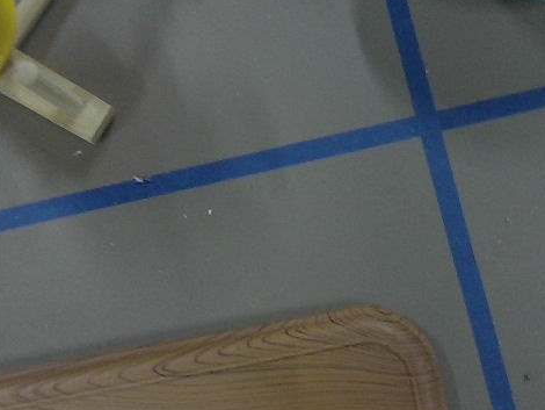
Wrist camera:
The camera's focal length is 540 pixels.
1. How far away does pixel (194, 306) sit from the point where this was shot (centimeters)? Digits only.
22
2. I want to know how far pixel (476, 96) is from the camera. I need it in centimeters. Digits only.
22
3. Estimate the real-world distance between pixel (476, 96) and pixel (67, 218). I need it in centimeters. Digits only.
18
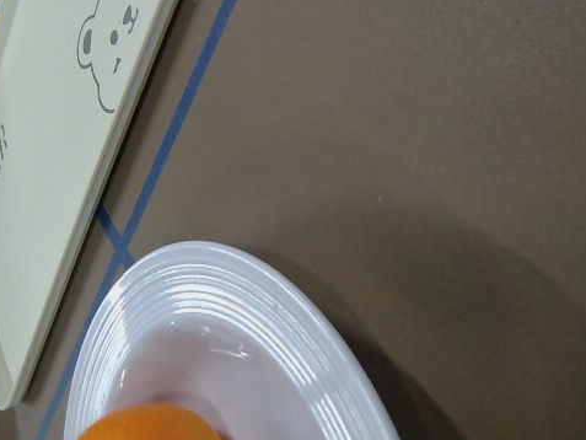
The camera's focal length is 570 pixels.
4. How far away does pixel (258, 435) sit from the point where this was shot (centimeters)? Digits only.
21
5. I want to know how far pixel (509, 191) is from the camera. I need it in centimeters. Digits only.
17
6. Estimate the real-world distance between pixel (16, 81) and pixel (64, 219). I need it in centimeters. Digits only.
17
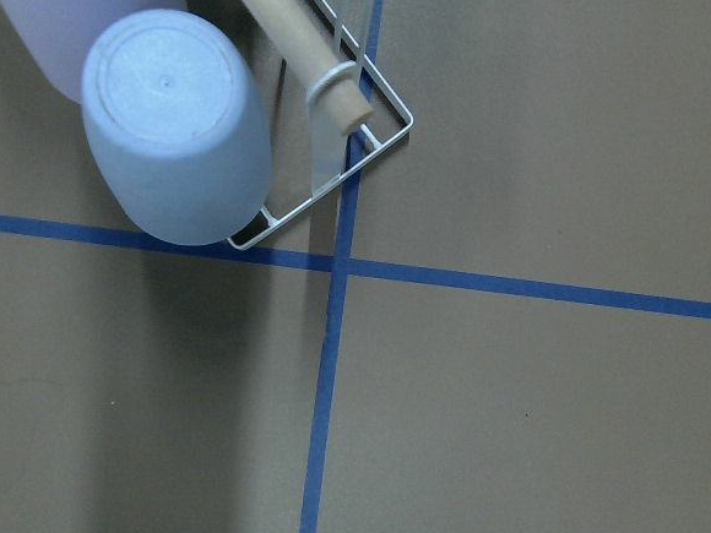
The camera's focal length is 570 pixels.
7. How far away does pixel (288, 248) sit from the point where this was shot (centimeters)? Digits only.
35
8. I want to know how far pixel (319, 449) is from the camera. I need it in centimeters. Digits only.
35
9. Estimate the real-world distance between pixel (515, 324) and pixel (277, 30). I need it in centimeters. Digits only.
24
